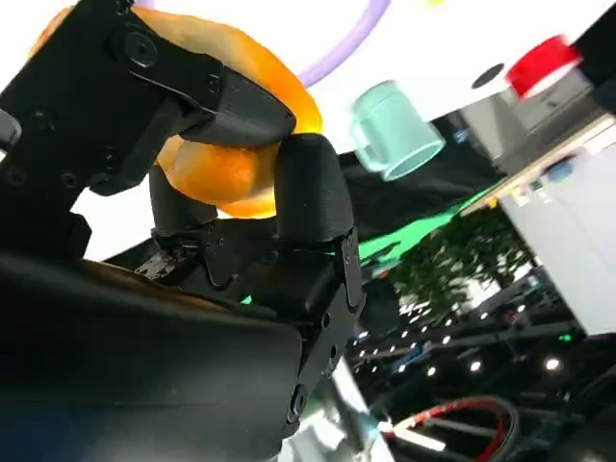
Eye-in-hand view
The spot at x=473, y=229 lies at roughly 4.074 m from the camera.
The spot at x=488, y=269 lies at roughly 4.028 m from the camera.
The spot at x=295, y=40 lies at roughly 0.289 m from the camera.
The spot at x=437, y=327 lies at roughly 5.506 m from the camera.
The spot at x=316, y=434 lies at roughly 1.442 m from the camera.
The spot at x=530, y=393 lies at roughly 4.139 m from the camera.
